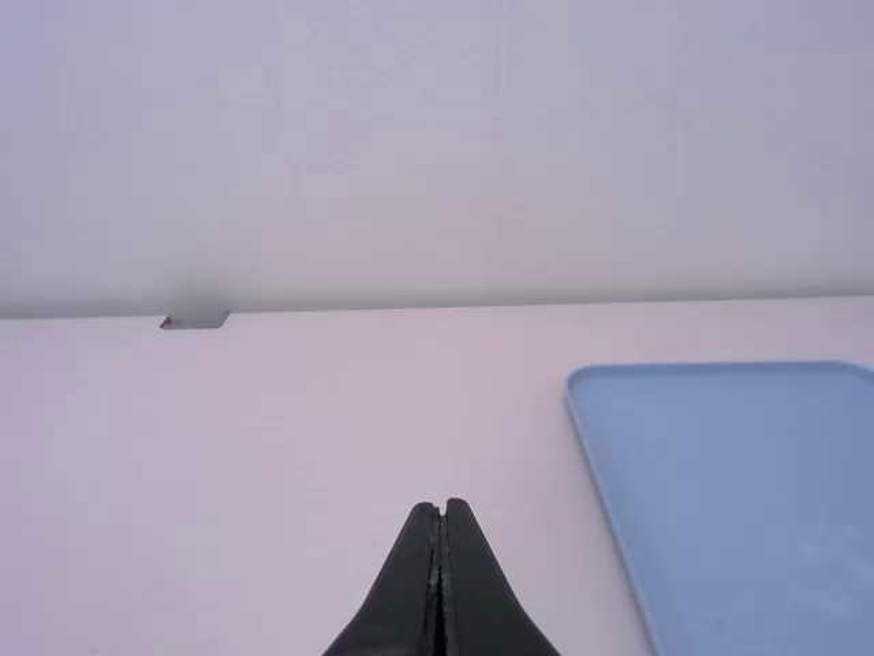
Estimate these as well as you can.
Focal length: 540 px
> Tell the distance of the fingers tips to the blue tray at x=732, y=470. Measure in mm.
around 333 millimeters
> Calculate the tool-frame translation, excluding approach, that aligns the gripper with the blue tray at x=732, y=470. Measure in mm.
196 millimeters right / 166 millimeters down
